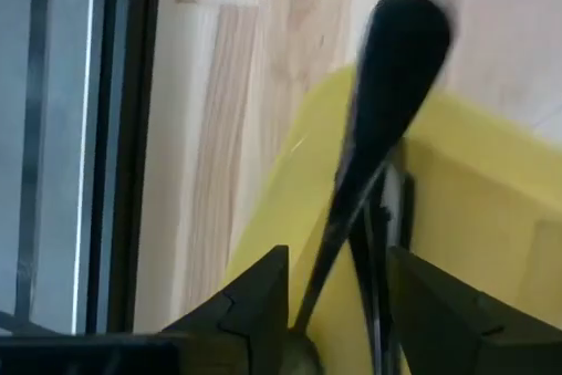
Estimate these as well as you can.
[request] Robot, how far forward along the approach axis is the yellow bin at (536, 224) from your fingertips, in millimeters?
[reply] About 36 mm.
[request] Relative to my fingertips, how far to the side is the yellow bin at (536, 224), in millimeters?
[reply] Right by 83 mm.
